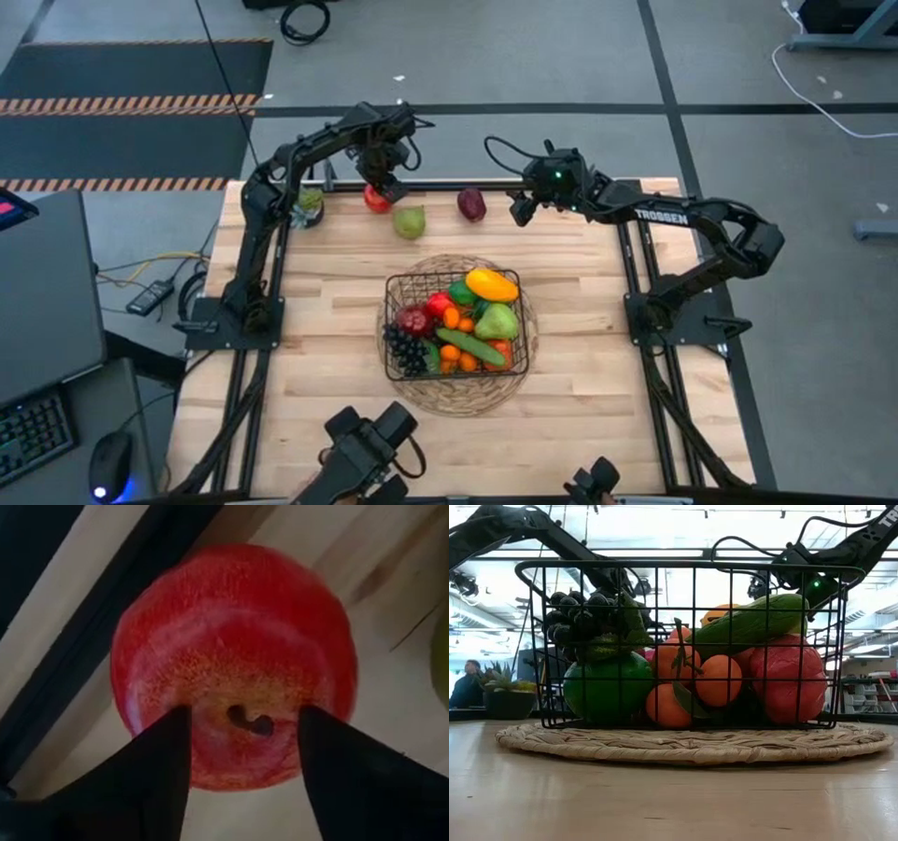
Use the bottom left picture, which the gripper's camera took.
Prompt: Please give the horizontal and the vertical move that line up the jaws with the red apple at (232, 659). Use mm. Number only. Use signs: + is right and down.
Response: -6, -20

